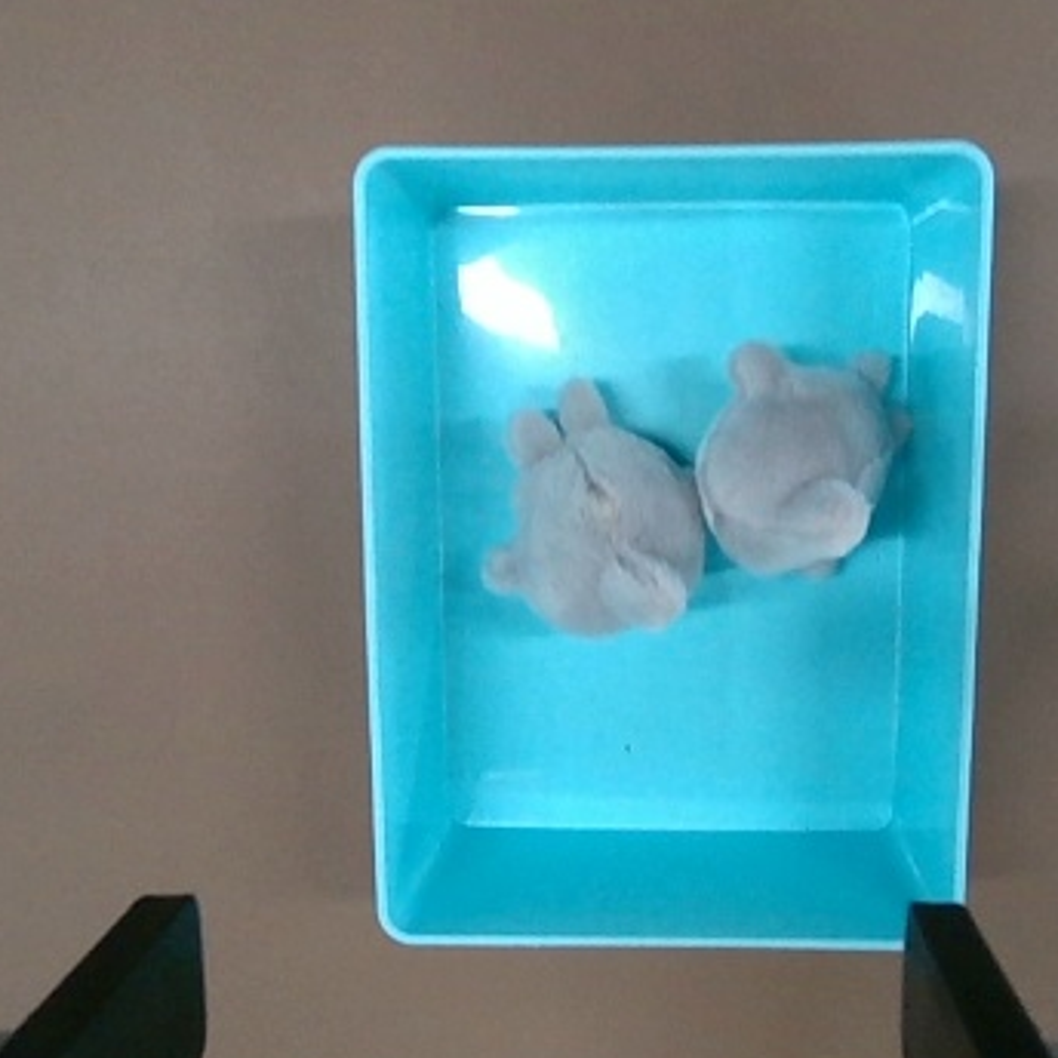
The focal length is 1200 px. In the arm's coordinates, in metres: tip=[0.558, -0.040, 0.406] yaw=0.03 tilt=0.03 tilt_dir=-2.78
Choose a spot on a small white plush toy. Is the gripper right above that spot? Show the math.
Small white plush toy: pixel (607, 552)
Where the gripper would land: (627, 594)
Gap right in the picture ~ -0.009 m
Gap up in the picture ~ 0.016 m
Picture right, in the arm's axes = (cos(yaw), sin(yaw)) = (cos(0.03), sin(0.03)) = (1.000, 0.030)
Picture up, in the arm's axes = (-sin(yaw), cos(yaw)) = (-0.030, 1.000)
Move = gap right * picture right + gap up * picture up = -0.009 * (1.000, 0.030) + 0.016 * (-0.030, 1.000) = (-0.009, 0.016) m
Goal = tip + move = (0.558, -0.040) + (-0.009, 0.016) = (0.549, -0.024) m
Distance to move = sqrt((-0.009)**2 + 0.016**2) = 0.018 m
Lined up (within 0.02 m)? 0.018 < 0.02, so yes
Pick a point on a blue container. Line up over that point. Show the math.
Blue container: pixel (736, 776)
Where the gripper would land: (627, 594)
Gap right in the picture ~ 0.049 m
Gap up in the picture ~ -0.106 m
Picture right, in the arm's axes = (cos(yaw), sin(yaw)) = (cos(0.03), sin(0.03)) = (1.000, 0.030)
Picture up, in the arm's axes = (-sin(yaw), cos(yaw)) = (-0.030, 1.000)
Move = gap right * picture right + gap up * picture up = 0.049 * (1.000, 0.030) + (-0.106) * (-0.030, 1.000) = (0.052, -0.105) m
Goal = tip + move = (0.558, -0.040) + (0.052, -0.105) = (0.610, -0.145) m
Distance to move = sqrt(0.052**2 + (-0.105)**2) = 0.117 m
Already lined up (within 0.02 m)? 0.117 >= 0.02, so no
